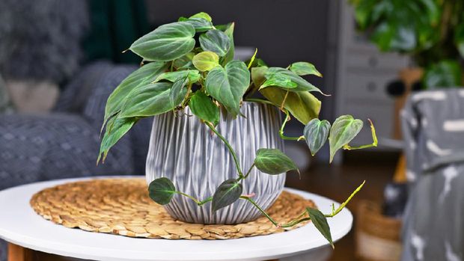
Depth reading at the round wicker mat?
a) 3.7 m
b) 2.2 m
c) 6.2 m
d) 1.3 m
d)
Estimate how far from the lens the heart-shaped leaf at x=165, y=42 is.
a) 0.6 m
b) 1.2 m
b)
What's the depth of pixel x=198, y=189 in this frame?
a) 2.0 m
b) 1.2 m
b)
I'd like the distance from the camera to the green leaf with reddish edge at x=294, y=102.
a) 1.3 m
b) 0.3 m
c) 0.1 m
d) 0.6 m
a)
